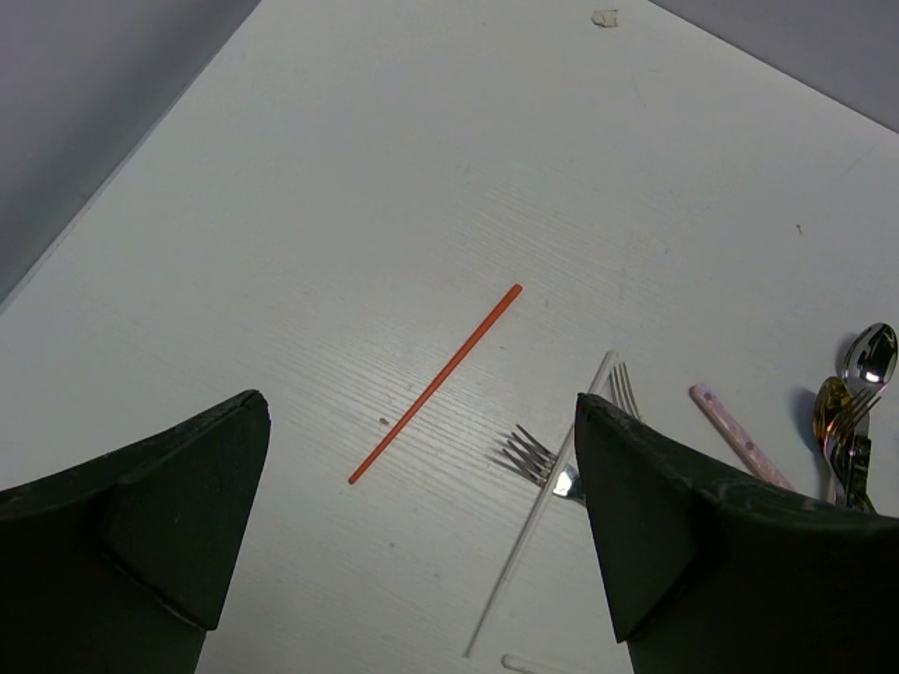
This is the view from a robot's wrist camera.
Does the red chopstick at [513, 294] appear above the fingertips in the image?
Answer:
yes
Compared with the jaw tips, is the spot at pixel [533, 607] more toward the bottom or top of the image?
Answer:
bottom
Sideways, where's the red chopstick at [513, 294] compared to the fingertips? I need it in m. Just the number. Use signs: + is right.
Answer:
0.060
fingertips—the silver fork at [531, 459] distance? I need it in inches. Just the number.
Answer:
9.9
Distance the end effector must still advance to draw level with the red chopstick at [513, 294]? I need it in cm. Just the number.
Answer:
21.0
